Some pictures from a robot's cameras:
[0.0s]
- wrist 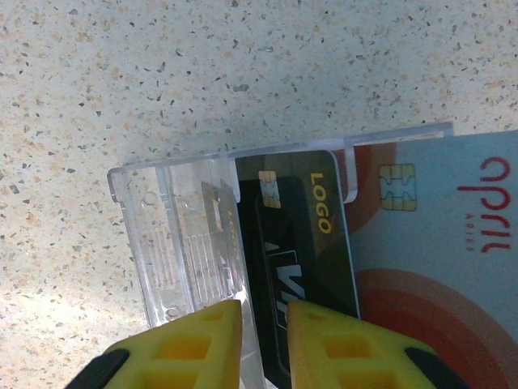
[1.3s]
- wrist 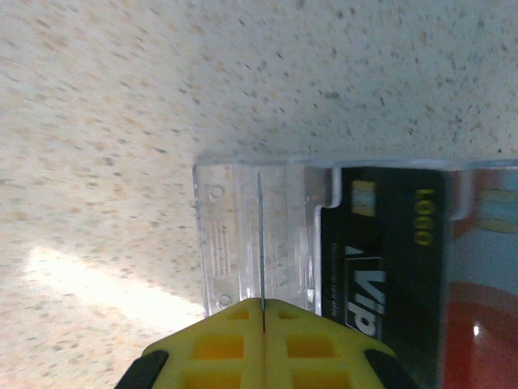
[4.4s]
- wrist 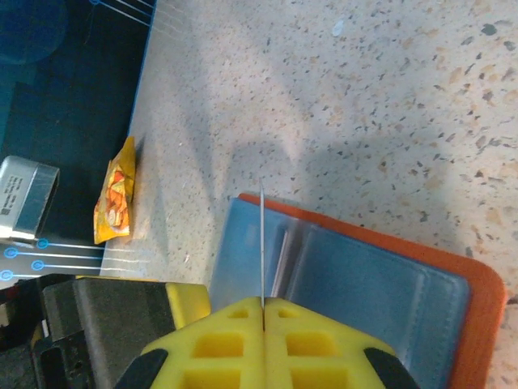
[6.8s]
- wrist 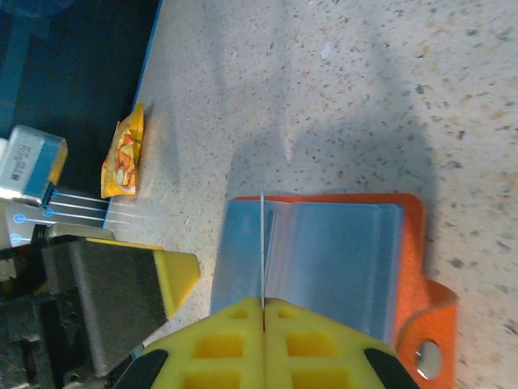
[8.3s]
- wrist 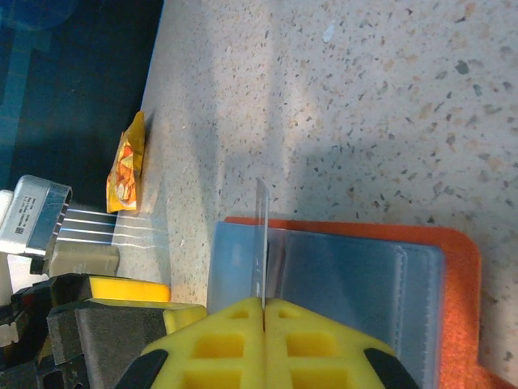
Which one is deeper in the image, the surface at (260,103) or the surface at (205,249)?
surface at (205,249)
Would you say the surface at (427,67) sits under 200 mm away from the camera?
Yes.
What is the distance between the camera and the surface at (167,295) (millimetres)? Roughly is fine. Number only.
262
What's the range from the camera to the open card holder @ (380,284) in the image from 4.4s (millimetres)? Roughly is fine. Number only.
100
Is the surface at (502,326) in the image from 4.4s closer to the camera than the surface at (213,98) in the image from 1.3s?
Yes.
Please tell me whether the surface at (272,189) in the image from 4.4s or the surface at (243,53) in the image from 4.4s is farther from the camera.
surface at (243,53) in the image from 4.4s
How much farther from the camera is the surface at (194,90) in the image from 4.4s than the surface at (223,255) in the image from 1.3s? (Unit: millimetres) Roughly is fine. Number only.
128
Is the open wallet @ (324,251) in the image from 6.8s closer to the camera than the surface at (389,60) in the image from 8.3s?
No.
